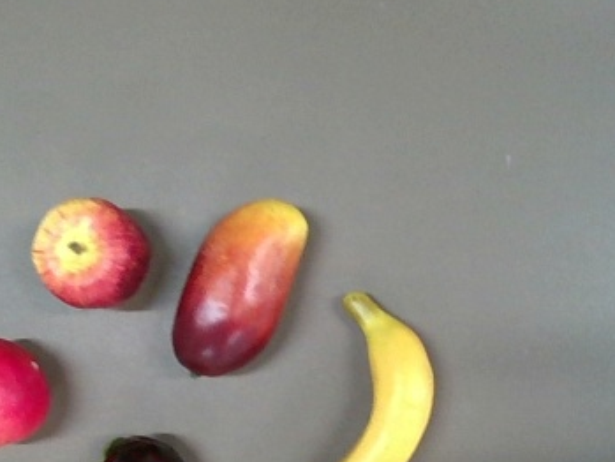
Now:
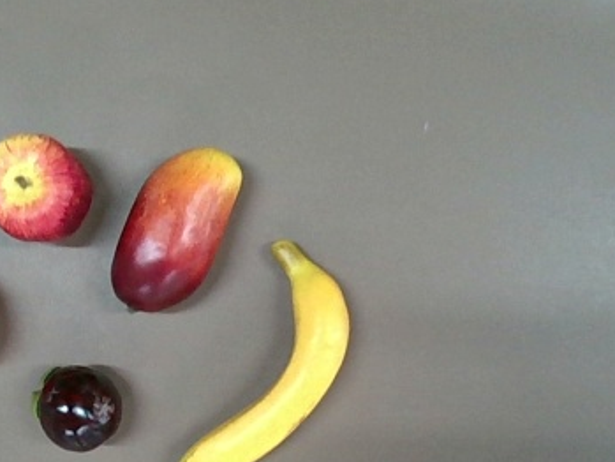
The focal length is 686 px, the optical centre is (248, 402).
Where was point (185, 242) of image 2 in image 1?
[249, 300]
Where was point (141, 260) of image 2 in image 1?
[203, 322]
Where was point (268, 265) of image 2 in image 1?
[341, 319]
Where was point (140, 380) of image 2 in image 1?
[206, 449]
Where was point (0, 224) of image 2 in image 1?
[56, 293]
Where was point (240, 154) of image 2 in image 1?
[305, 203]
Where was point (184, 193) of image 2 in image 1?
[245, 248]
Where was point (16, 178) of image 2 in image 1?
[70, 245]
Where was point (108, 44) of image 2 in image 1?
[163, 101]
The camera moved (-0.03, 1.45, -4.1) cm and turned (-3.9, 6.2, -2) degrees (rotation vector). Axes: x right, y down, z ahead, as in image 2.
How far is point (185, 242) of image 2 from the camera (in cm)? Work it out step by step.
Same point in image 1: (249, 300)
Lens distortion: small
With the camera's turn undone = (249, 300) rotated by (3.9, -6.2, 2) degrees = (178, 250)
Disparity in y = 250 − 242 = 8 px, too small to triangulate
Depth by eye ≈ 45.0 cm
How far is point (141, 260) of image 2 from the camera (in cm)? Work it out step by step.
Same point in image 1: (203, 322)
Lens distortion: small
With the camera's turn undone = (203, 322) rotated by (3.9, -6.2, 2) degrees = (130, 270)
Disparity in x = 130 − 141 = -11 px
Pixels from centre = 130 − 248 = -118 px
Depth = (focal length × move right − pixels from centre × move ahead) ÷ disparity = (686 × (-0.03) − (-118) × (-4.1)) ÷ (-11) = (-20.58 − 483.8) ÷ (-11) = -504.38 ÷ (-11) = 45.9 cm
